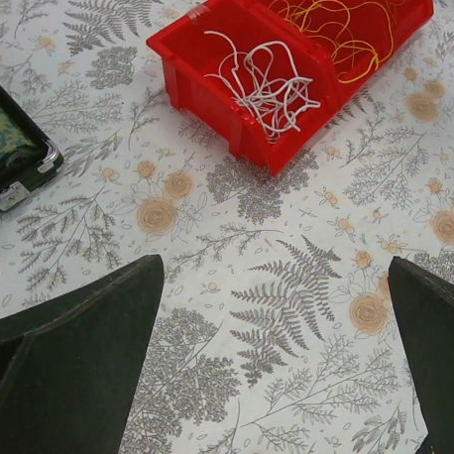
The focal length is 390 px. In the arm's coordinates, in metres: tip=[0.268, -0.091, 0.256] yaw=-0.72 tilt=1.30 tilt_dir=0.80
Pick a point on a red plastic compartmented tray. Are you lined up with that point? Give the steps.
Red plastic compartmented tray: at (240, 13)
Going straight down, the gripper lands at: (237, 342)
Error right in the picture ≈ -0.019 m
Error up in the picture ≈ 0.339 m
Picture right, in the arm's axes = (cos(yaw), sin(yaw)) = (cos(-0.72), sin(-0.72)) = (0.752, -0.659)
Picture up, in the arm's axes = (-sin(yaw), cos(yaw)) = (0.659, 0.752)
Move = error right * picture right + error up * picture up = -0.019 * (0.752, -0.659) + 0.339 * (0.659, 0.752) = (0.209, 0.267) m
Target = tip + move = (0.268, -0.091) + (0.209, 0.267) = (0.477, 0.176) m
Distance to move = sqrt(0.209^2 + 0.267^2) = 0.339 m
Lined up (within 0.02 m)? 0.339 >= 0.02, so no
